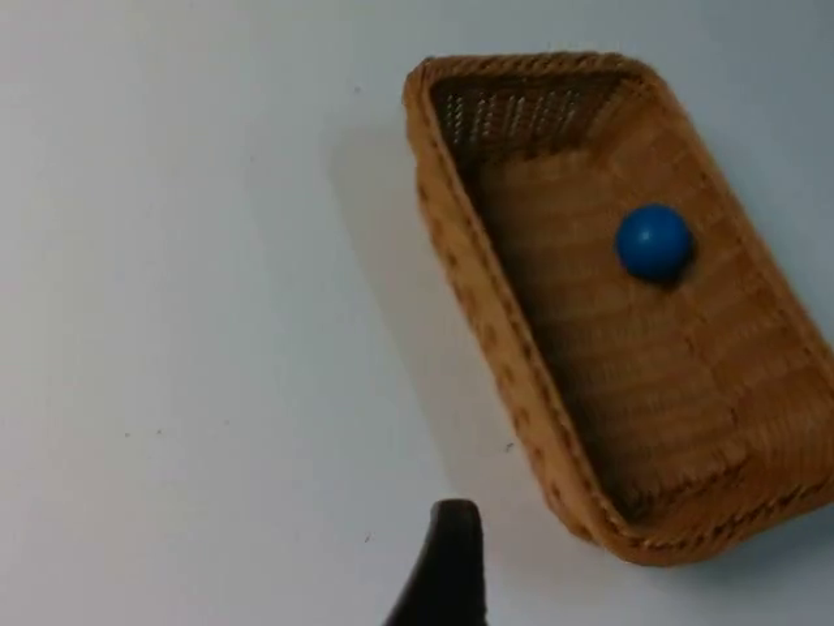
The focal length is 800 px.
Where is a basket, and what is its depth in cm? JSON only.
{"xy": [523, 378], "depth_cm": 40.5}
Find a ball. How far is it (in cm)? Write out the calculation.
Position in the image: (653, 241)
Opposite edges: (619, 228), (689, 256)
Span in the image = sqrt((689 - 619)**2 + (256 - 228)**2) = 75 px
Physical span ~ 4.6 cm
Depth = focal length * physical span / span in the image = 800 * 4.6 / 75 = 49.1 cm
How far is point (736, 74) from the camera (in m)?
0.684
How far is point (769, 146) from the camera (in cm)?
65.0
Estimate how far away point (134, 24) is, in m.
0.490
